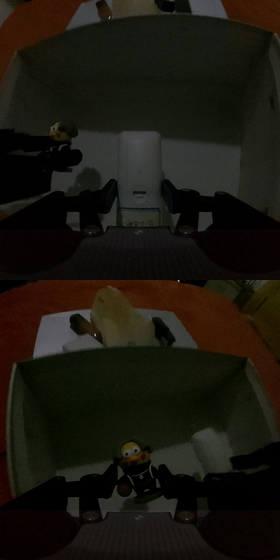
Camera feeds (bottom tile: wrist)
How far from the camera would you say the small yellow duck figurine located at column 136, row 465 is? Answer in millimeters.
127 millimeters
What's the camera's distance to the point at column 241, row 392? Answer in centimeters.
24.7 centimeters
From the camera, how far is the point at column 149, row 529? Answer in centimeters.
4.8 centimeters
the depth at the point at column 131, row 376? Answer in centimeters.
20.6 centimeters
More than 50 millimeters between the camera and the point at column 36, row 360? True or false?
true
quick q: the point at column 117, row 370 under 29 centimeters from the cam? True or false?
true
